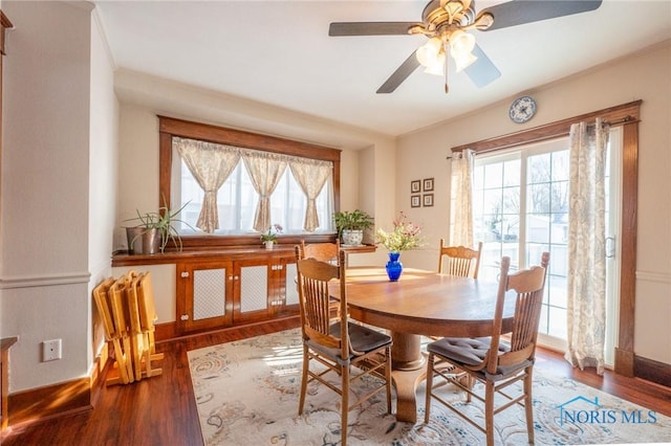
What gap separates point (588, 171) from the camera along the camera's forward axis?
251 cm

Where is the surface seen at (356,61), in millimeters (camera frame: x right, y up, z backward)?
(186, 1405, -2482)

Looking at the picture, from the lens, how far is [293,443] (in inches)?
62.8

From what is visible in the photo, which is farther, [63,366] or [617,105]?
[617,105]

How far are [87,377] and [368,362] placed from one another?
1.87 m

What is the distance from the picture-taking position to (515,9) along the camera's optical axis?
4.54 ft

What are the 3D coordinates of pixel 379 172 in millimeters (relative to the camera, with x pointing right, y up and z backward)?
(694, 811, -4562)

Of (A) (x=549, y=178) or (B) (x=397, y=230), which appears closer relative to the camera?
(B) (x=397, y=230)

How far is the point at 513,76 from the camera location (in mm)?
2705

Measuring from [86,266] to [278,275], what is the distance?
200 cm

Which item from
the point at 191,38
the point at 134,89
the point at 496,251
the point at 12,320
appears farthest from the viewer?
the point at 496,251

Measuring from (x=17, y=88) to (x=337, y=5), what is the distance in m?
2.01

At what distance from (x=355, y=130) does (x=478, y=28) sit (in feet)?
9.33

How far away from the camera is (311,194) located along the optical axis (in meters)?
4.38

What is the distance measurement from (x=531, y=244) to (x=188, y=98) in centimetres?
395

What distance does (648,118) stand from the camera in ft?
7.40

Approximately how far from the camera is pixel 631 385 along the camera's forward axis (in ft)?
7.15

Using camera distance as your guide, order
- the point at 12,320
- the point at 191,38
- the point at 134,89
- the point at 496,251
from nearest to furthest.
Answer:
the point at 12,320 → the point at 191,38 → the point at 134,89 → the point at 496,251

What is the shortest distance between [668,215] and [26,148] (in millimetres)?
4425

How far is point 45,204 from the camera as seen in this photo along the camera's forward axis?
177 centimetres

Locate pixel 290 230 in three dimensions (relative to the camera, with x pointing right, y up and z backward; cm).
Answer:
(-66, -12, -422)

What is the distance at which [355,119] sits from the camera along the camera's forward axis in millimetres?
3955
